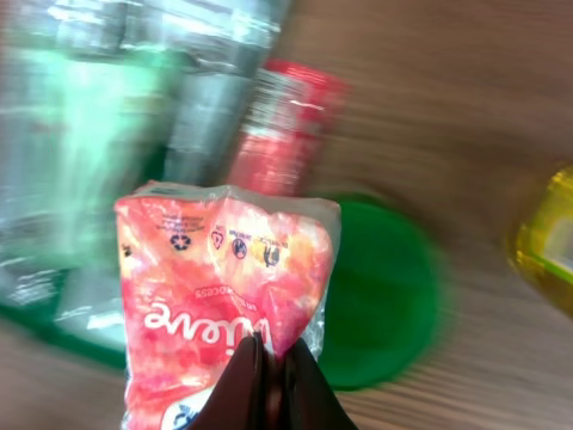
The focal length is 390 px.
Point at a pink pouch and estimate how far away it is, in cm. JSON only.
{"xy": [227, 249], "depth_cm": 9.2}
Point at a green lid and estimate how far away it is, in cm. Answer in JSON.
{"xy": [381, 311], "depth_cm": 19.7}
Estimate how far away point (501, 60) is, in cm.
17.6
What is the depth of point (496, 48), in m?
0.176
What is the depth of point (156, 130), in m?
0.189
